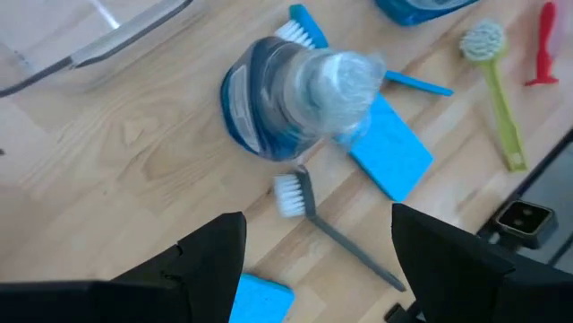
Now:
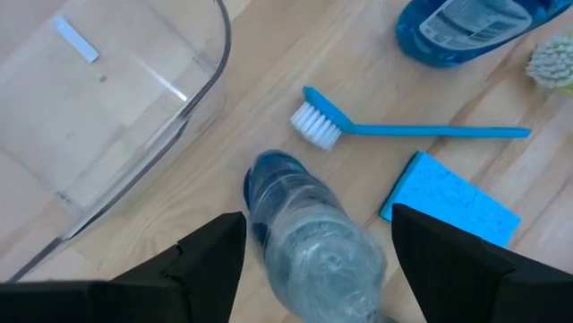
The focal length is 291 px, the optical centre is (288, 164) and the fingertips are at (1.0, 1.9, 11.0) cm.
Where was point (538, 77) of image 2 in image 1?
[466, 50]
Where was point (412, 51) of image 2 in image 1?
[383, 2]
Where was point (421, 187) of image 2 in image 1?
[371, 118]
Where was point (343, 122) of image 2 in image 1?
[321, 44]
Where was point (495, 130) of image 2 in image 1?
[431, 86]
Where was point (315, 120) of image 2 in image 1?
[298, 36]
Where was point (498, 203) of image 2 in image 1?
[421, 144]
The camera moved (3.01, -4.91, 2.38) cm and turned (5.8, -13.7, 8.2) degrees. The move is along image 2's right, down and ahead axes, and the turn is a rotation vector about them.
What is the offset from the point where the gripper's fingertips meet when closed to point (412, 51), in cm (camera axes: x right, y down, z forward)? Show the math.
Same point in image 1: (383, 2)
Lens distortion: small
Corrected for the turn = (383, 2) rotated by (-5.8, 13.7, -8.2) degrees = (435, 7)
Shift in y = 7 − 51 = -44 px
Pixels from centre = 7 − 164 = -157 px
Depth = (focal length × move down − pixels from centre × move ahead) ÷ shift = (291 × (-4.91) − (-157) × 2.38) ÷ (-44) = (-1428.81 − (-373.66)) ÷ (-44) = -1055.15 ÷ (-44) = 24.0 cm
Right of the camera = (x − centre x) × depth ÷ focal length = (412 − 288) × 24.0 ÷ 291 = 10.2 cm
Down from the camera = (y − centre y) × depth ÷ focal length = (51 − 164) × 24.0 ÷ 291 = -9.3 cm
Offset = (right, down, depth) − fingertips = (10.2, -9.3, 24.0) − (1.0, 1.9, 11.0) = (9.2, -11.2, 13.0) cm
Between the fingers? no
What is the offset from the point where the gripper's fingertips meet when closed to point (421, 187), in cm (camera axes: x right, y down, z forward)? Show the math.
Same point in image 1: (371, 118)
Lens distortion: small
Corrected for the turn = (371, 118) rotated by (-5.8, 13.7, -8.2) degrees = (445, 127)
Shift in y = 127 − 187 = -60 px
Pixels from centre = 127 − 164 = -37 px
Depth = (focal length × move down − pixels from centre × move ahead) ÷ shift = (291 × (-4.91) − (-37) × 2.38) ÷ (-60) = (-1428.81 − (-88.06)) ÷ (-60) = -1340.75 ÷ (-60) = 22.3 cm
Right of the camera = (x − centre x) × depth ÷ focal length = (421 − 288) × 22.3 ÷ 291 = 10.2 cm
Down from the camera = (y − centre y) × depth ÷ focal length = (187 − 164) × 22.3 ÷ 291 = 1.8 cm
Offset = (right, down, depth) − fingertips = (10.2, 1.8, 22.3) − (1.0, 1.9, 11.0) = (9.2, -0.1, 11.3) cm
Between the fingers? no
